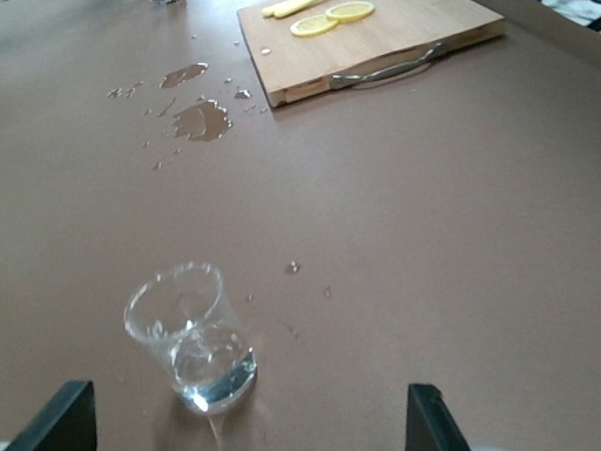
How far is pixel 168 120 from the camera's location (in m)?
0.561

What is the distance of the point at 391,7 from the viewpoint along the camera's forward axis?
0.607 meters

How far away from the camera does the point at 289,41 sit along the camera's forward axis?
1.966ft

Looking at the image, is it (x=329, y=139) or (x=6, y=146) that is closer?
(x=329, y=139)

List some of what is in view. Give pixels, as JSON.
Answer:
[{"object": "glass", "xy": [191, 337]}]

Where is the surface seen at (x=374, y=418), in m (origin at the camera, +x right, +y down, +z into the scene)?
(0.033, 0.086, 0.241)

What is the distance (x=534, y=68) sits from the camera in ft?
1.468

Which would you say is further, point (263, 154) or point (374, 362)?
point (263, 154)

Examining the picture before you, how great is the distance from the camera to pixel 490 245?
0.995 ft

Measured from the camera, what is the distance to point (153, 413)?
274mm

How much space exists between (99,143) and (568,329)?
0.477m

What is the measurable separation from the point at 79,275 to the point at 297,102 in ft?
0.841

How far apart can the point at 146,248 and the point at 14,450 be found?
0.280 metres

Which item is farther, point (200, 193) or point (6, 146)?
point (6, 146)

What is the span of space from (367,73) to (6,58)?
0.817 meters

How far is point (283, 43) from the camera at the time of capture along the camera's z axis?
1.969ft

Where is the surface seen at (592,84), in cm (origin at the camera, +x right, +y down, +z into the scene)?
(22.4, -10.9, 40.6)

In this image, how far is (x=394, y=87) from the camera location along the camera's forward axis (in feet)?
1.589
